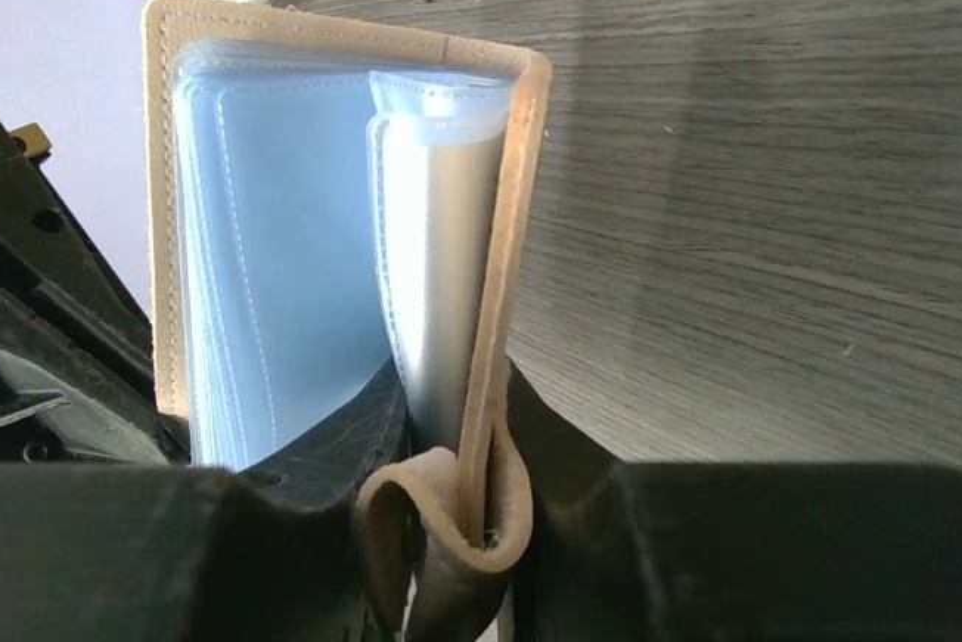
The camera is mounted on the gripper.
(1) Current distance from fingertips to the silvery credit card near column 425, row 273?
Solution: The gap is 5.7 centimetres.
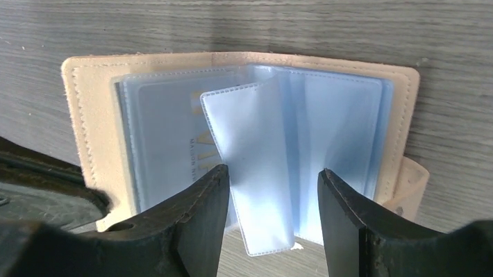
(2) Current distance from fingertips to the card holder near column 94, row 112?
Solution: The gap is 8.1 centimetres.
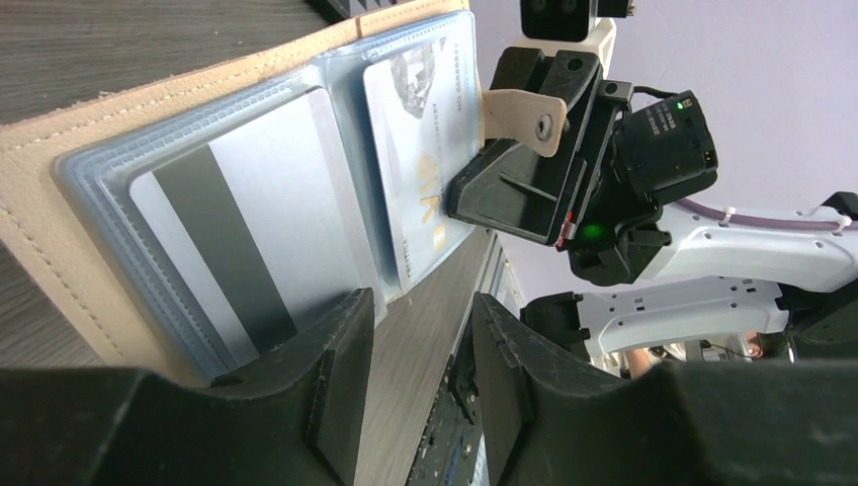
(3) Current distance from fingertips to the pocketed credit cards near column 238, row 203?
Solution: The gap is 6.9 centimetres.
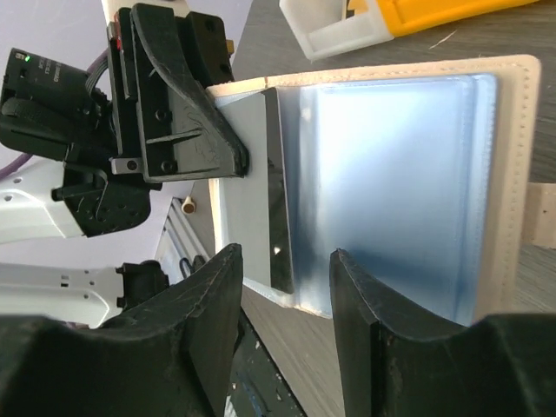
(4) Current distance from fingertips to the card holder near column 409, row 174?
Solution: The gap is 5.7 centimetres.
